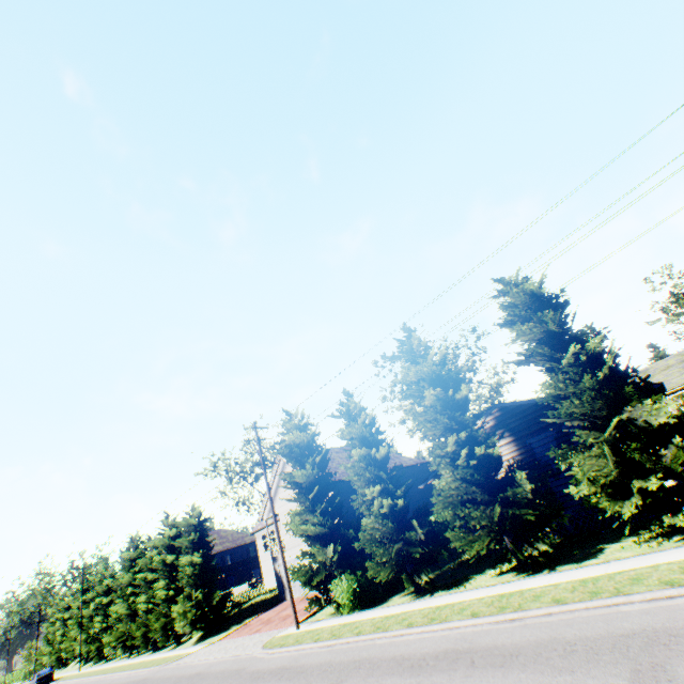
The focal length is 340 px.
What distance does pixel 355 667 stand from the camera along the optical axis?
1044cm

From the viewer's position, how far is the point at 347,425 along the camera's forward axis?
21.1 meters

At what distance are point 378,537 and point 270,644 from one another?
7.41 metres

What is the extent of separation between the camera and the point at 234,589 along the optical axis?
54.8m

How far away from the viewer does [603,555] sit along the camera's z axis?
11883 millimetres

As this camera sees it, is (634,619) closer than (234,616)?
Yes

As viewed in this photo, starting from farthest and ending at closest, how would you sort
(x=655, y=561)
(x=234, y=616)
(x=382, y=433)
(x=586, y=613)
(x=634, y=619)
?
(x=234, y=616), (x=382, y=433), (x=655, y=561), (x=586, y=613), (x=634, y=619)

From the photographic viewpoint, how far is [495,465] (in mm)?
15008

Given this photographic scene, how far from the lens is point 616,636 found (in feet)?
22.6

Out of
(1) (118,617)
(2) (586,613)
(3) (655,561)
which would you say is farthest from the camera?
(1) (118,617)

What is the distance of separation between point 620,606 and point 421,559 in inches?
401

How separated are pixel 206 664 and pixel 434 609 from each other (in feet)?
48.4

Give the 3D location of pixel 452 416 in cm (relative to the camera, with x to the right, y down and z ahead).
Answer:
(528, 355, 1633)

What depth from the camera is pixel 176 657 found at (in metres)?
24.4

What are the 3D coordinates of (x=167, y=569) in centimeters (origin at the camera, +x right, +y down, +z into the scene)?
(-1753, 2279, 3431)

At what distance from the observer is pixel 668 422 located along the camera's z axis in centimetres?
1116

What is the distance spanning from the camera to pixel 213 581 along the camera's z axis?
3039cm

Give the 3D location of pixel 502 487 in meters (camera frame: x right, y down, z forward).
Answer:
(7.04, 6.38, 14.96)

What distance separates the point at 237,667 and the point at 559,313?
2117cm

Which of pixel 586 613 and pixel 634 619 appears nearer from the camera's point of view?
pixel 634 619

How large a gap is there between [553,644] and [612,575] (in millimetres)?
3652

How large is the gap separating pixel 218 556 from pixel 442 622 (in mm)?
63386
